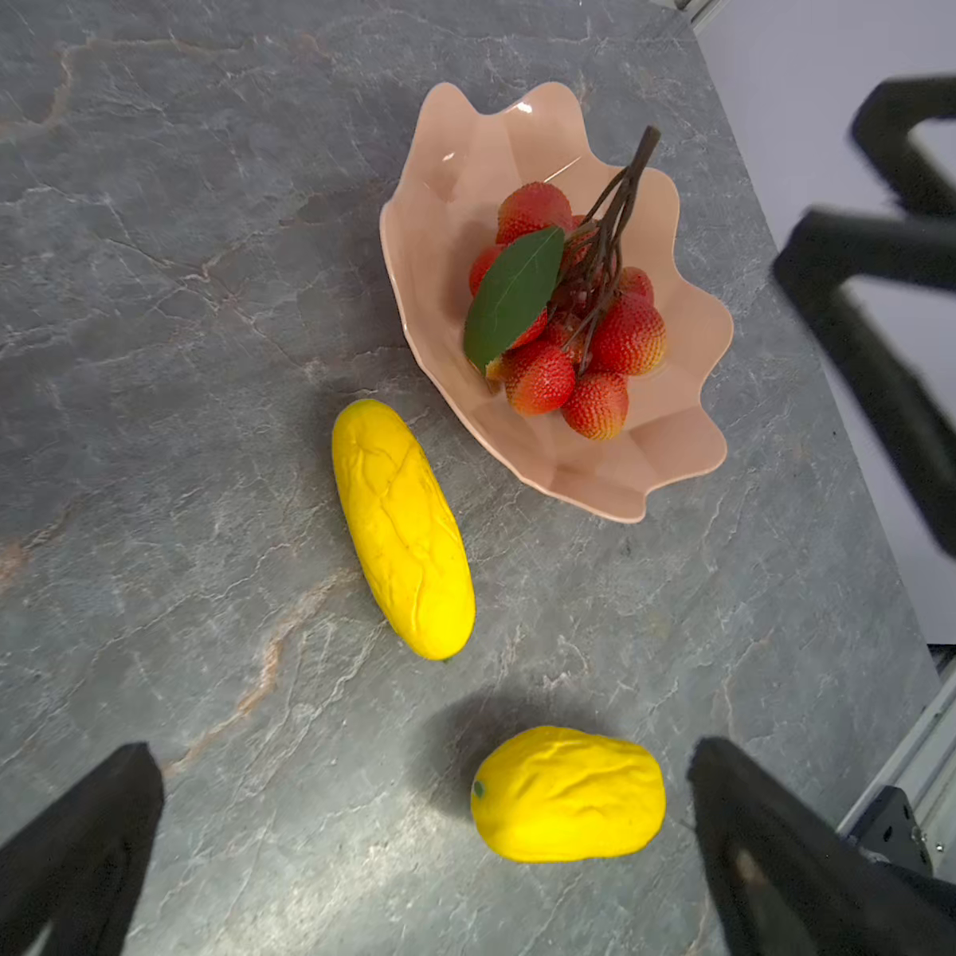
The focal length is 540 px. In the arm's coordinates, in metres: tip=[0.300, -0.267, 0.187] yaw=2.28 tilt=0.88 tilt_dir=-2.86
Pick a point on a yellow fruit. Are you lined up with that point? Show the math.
Yellow fruit: at (406, 535)
Spot straight below the gripper: (233, 706)
Offset right in the image ≈ 0.062 m
Offset up in the image ≈ 0.067 m
Image right, in the arm's axes = (cos(yaw), sin(yaw)) = (cos(2.28), sin(2.28)) = (-0.651, 0.759)
Image up, in the arm's axes = (-sin(yaw), cos(yaw)) = (-0.759, -0.651)
Move = offset right × image right + offset up × image up = 0.062 × (-0.651, 0.759) + 0.067 × (-0.759, -0.651) = (-0.091, 0.003) m
Goal = tip + move = (0.300, -0.267) + (-0.091, 0.003) = (0.209, -0.264) m
Length of the move = √((-0.091)² + 0.003²) = 0.091 m
Lined up (within 0.02 m)? 0.091 ≥ 0.02, so no
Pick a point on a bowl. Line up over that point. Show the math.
Bowl: at (476, 154)
Spot straight below the gripper: (233, 706)
Offset right in the image ≈ 0.106 m
Offset up in the image ≈ 0.286 m
Image right, in the arm's axes = (cos(yaw), sin(yaw)) = (cos(2.28), sin(2.28)) = (-0.651, 0.759)
Image up, in the arm's axes = (-sin(yaw), cos(yaw)) = (-0.759, -0.651)
Move = offset right × image right + offset up × image up = 0.106 × (-0.651, 0.759) + 0.286 × (-0.759, -0.651) = (-0.286, -0.106) m
Goal = tip + move = (0.300, -0.267) + (-0.286, -0.106) = (0.014, -0.373) m
Length of the move = √((-0.286)² + (-0.106)²) = 0.305 m
Already lined up (within 0.02 m)? 0.305 ≥ 0.02, so no
